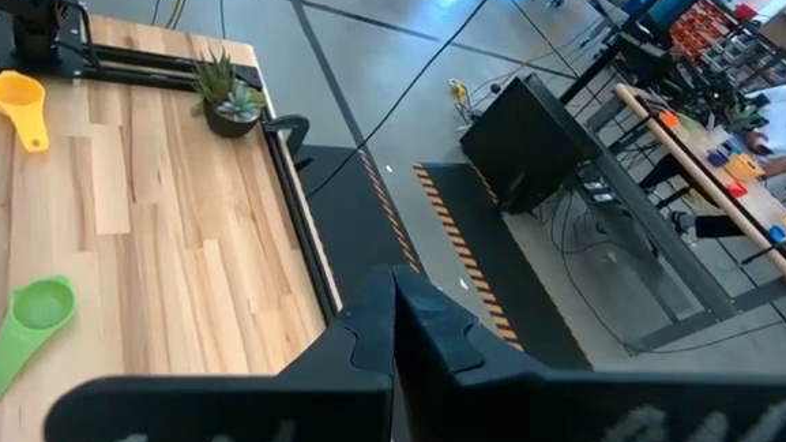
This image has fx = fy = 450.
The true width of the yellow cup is 6 cm.
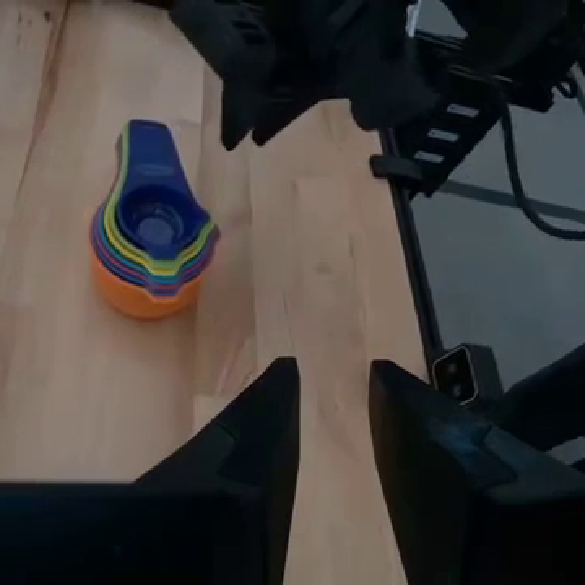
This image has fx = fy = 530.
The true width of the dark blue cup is 5 cm.
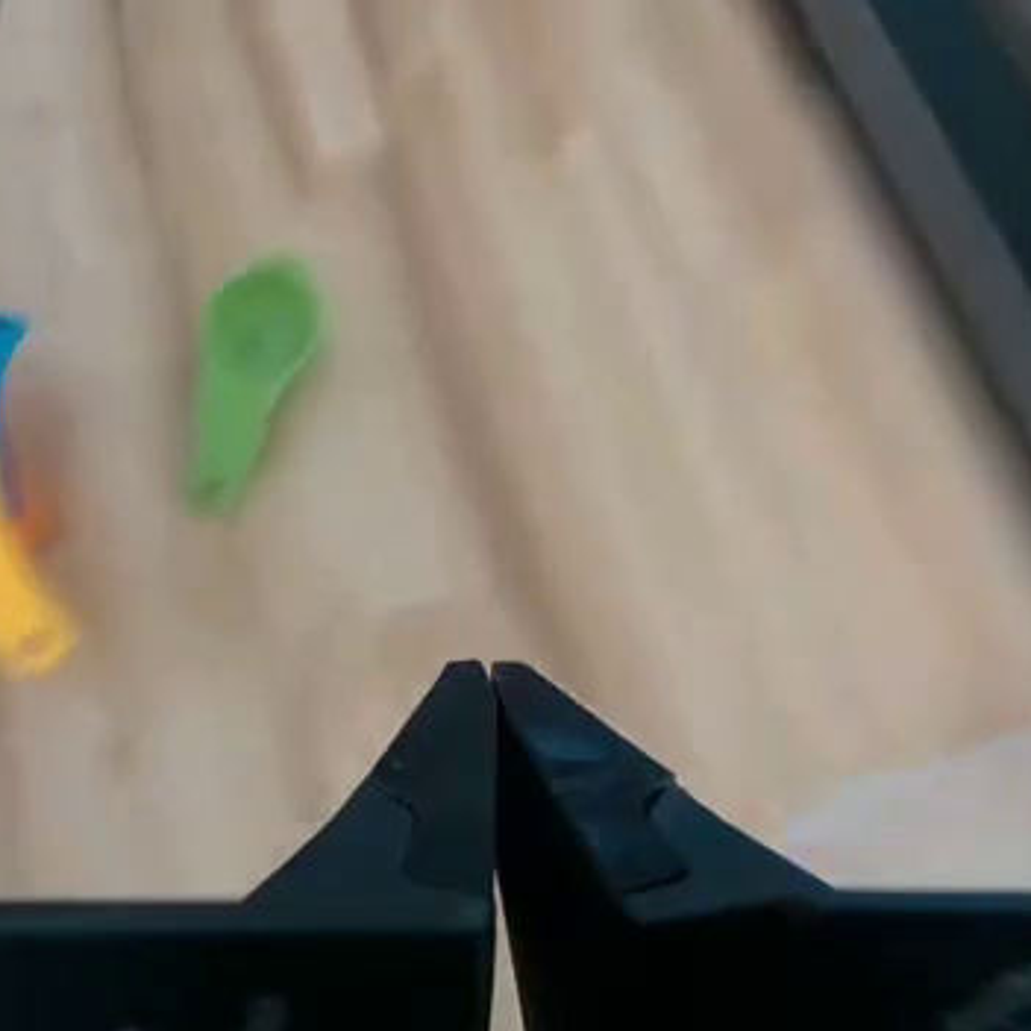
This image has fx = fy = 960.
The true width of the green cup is 5 cm.
